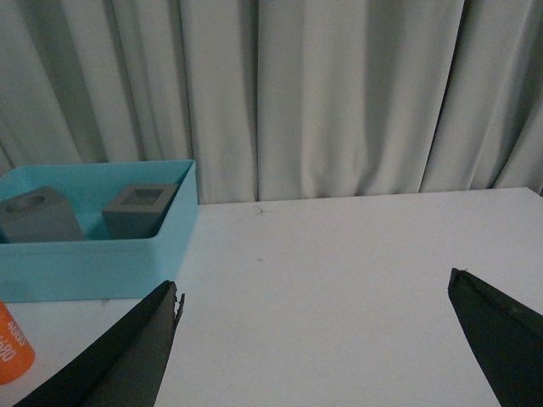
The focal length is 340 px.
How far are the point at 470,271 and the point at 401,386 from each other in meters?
0.22

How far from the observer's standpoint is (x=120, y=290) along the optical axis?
43.7 centimetres

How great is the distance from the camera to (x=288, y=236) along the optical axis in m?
0.56

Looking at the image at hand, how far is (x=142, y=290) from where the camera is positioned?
437 mm

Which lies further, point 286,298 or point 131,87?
point 131,87

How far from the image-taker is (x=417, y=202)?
642mm

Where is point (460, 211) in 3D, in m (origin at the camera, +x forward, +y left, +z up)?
(0.611, -0.343, -0.007)

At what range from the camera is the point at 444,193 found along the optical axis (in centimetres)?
66.6

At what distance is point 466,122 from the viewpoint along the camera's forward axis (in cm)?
57.5

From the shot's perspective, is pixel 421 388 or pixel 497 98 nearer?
pixel 421 388

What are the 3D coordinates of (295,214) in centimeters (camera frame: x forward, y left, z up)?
(61.8, -4.3, -1.3)

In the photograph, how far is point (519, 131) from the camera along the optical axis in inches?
24.02

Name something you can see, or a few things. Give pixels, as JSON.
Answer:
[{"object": "box", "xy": [94, 254]}]

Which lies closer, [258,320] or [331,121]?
[258,320]

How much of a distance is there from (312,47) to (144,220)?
13.89 inches

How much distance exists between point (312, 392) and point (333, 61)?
452 mm

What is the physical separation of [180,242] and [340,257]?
0.24 meters

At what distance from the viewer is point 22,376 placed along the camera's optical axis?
1.176 feet
